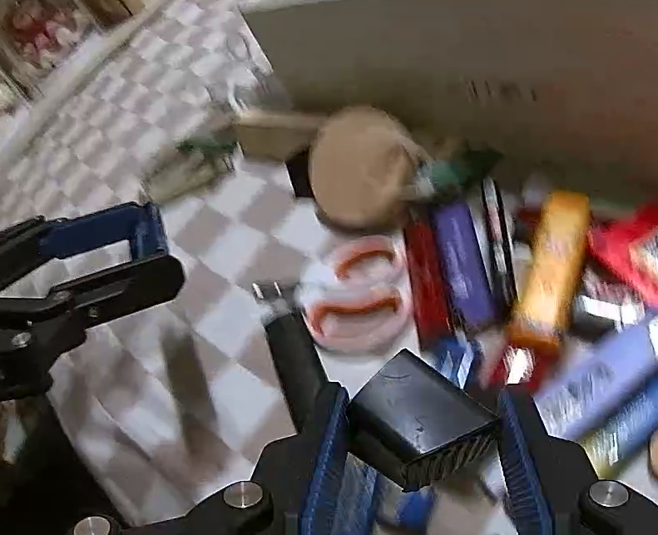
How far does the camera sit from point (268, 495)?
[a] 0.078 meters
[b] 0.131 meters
a
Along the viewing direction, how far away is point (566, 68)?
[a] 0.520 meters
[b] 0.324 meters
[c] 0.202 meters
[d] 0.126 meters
c
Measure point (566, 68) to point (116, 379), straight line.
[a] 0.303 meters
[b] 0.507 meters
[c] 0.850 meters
a
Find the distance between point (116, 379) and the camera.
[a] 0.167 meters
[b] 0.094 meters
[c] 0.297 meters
c
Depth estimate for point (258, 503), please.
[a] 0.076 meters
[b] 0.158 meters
a
